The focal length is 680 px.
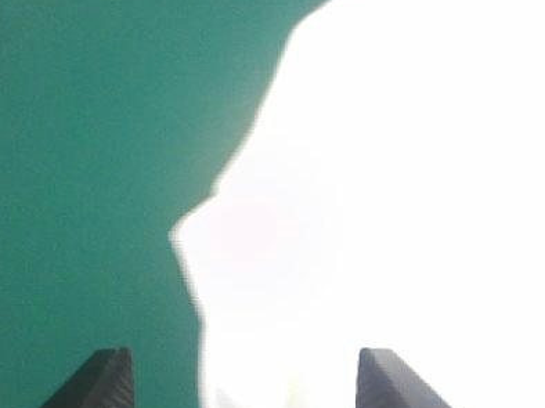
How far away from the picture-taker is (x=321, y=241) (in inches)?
11.00

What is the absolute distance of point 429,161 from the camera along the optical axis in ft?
0.875

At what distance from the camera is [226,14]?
331mm

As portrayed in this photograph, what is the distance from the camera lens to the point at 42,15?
0.393 m

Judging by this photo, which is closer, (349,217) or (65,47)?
(349,217)

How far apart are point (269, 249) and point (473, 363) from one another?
0.093m

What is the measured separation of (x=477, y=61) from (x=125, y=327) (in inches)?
7.49

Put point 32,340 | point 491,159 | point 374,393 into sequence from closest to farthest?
1. point 374,393
2. point 491,159
3. point 32,340

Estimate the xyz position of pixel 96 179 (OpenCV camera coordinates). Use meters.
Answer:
(-0.090, -0.013, 0.345)

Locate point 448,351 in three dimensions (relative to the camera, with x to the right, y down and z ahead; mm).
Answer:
(62, 53, 247)

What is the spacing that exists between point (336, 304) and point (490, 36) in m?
0.118

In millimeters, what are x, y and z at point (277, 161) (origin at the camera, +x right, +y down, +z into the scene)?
(2, -19, 298)

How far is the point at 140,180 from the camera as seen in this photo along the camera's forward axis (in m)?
0.331

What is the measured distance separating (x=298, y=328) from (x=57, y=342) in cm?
13.1

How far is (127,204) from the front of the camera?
33.1cm

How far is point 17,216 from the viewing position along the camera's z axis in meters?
0.365

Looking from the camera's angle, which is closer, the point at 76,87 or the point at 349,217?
the point at 349,217

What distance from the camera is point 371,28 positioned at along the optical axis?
29.2cm

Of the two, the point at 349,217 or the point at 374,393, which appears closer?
the point at 374,393

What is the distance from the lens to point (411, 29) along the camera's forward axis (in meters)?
0.284

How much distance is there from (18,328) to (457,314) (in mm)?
221

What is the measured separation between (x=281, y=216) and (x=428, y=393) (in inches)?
7.55

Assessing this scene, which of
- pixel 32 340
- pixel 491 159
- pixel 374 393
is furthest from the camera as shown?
pixel 32 340
